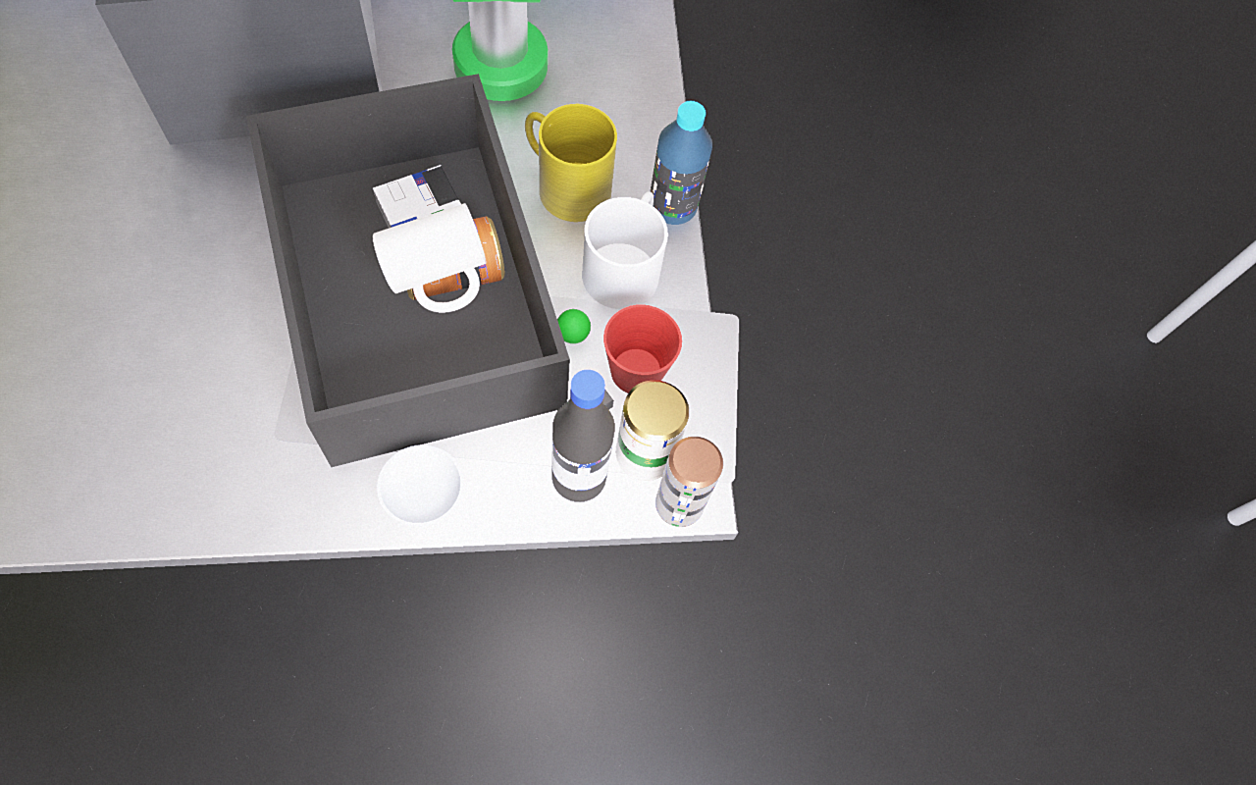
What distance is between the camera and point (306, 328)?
3.459 feet

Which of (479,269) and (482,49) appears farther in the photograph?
(482,49)

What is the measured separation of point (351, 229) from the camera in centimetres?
116.3

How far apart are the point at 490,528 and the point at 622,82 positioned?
2.056ft

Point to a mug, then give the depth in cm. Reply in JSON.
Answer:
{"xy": [432, 254], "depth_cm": 100.5}

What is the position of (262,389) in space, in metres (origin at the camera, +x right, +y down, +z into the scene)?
(-0.400, -0.004, 1.074)

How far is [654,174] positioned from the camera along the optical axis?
115.8cm

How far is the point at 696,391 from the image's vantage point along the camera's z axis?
1.112 metres

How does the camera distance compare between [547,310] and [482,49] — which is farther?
[482,49]

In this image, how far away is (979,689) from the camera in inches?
64.26

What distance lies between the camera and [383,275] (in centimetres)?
114.0

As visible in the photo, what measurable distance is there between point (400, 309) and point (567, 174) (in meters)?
0.245

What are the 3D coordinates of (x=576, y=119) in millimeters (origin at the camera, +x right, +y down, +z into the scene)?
(-61, -322, 1156)

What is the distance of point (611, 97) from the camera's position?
50.50 inches

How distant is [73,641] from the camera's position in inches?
61.13

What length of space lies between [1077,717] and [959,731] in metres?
0.207

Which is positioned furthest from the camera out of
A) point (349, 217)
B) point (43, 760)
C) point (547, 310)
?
point (43, 760)

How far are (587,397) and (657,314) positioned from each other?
0.248 m
